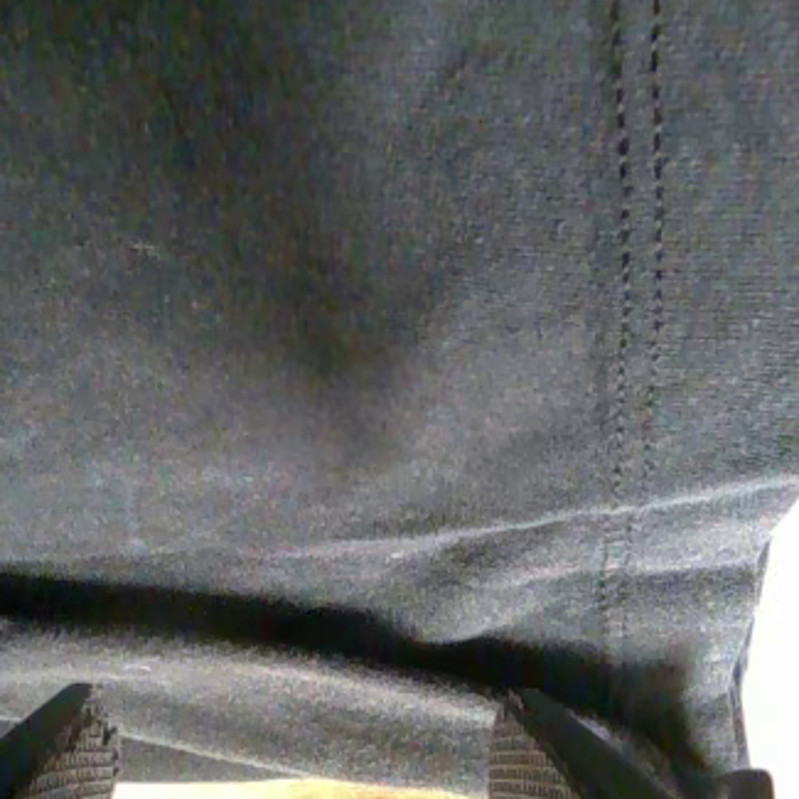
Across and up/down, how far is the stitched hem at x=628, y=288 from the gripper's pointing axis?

39 mm to the right, then 48 mm up.

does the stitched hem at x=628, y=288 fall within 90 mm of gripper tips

Yes.

